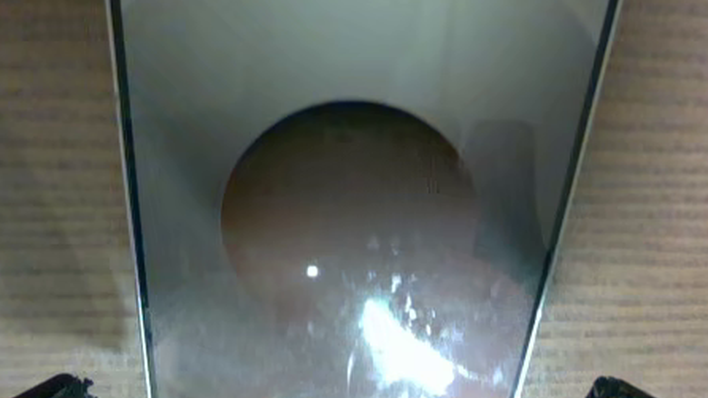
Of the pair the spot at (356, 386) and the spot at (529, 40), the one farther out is the spot at (356, 386).
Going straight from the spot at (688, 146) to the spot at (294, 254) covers 8.1 cm.
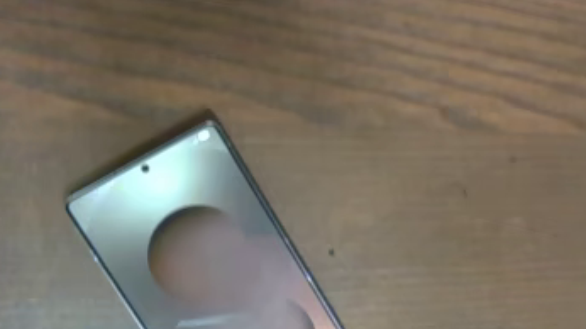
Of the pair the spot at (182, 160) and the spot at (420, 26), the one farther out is the spot at (420, 26).
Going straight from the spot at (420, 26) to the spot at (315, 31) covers 6.3 cm.
